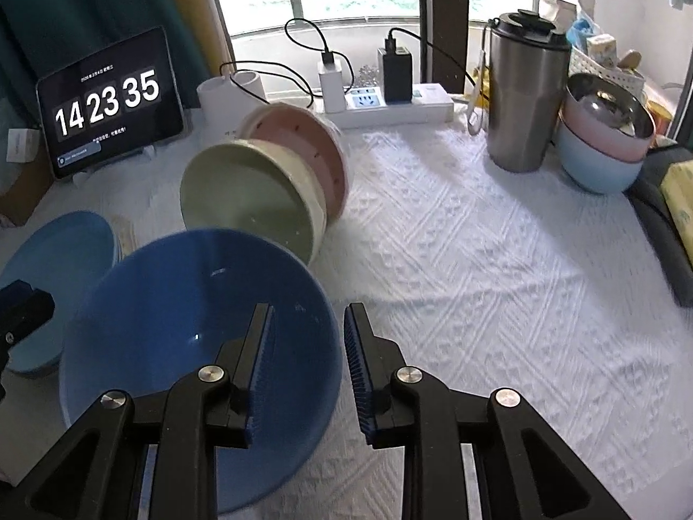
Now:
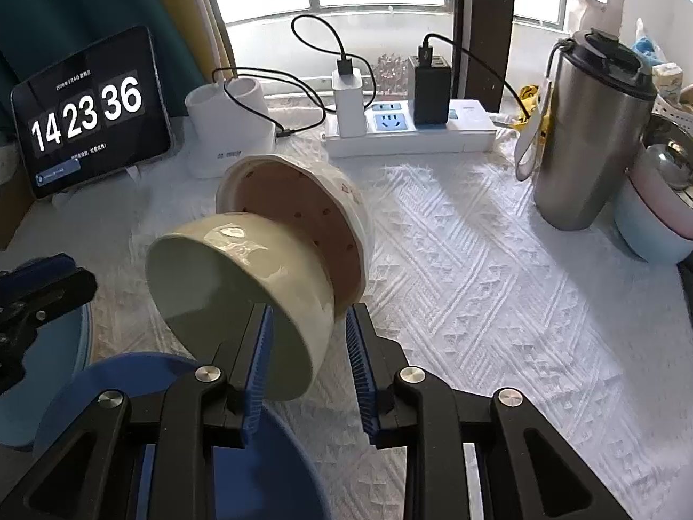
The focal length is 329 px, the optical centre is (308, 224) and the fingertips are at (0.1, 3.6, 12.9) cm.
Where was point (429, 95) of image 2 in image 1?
[396, 77]
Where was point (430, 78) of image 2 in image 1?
[395, 63]
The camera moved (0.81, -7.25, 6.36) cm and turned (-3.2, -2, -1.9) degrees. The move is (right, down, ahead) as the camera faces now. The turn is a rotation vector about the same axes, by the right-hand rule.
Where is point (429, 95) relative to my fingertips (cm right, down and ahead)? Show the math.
In image 1: (396, 77)
Lens distortion: too large to triangulate
Depth ≈ 28.8 cm
Right of the camera ≈ 11.8 cm
Down from the camera ≈ -12.6 cm
Offset = (right, down, depth) − fingertips = (11.8, -12.6, 28.8) − (0.1, 3.6, 12.9) = (11.7, -16.2, 15.9) cm
Is that point where the fingertips would close? no
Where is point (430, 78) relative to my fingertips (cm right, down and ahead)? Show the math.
In image 1: (395, 63)
Lens distortion: too large to triangulate
Depth ≈ 27.5 cm
Right of the camera ≈ 11.6 cm
Down from the camera ≈ -13.9 cm
Offset = (right, down, depth) − fingertips = (11.6, -13.9, 27.5) − (0.1, 3.6, 12.9) = (11.5, -17.5, 14.6) cm
Is that point where the fingertips would close? no
